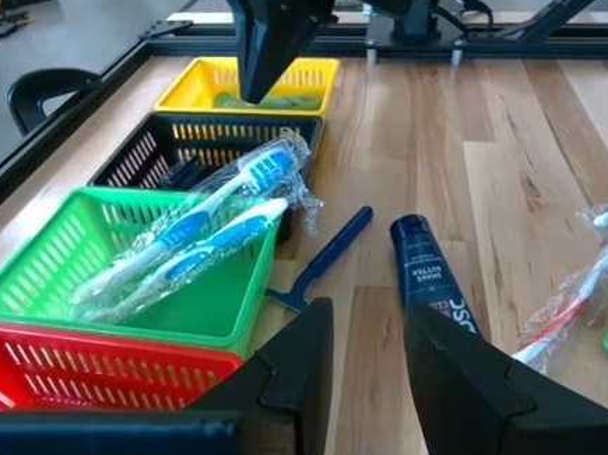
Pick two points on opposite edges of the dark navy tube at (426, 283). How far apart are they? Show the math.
Real span ≈ 3.5 cm
Edge pixels: (401, 295), (450, 272)
Span in the image = √((450 − 401)² + (295 − 272)²) = 54 px
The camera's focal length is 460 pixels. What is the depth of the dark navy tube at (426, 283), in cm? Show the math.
Depth = focal length × real span / span in the image = 460 × 3.5 / 54 = 29.8 cm
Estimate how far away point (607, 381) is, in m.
0.250
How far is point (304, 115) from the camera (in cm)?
37.1
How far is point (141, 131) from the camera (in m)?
0.375
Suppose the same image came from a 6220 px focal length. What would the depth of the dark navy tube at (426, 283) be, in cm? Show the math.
Depth = focal length × real span / span in the image = 6220 × 3.5 / 54 = 403.1 cm
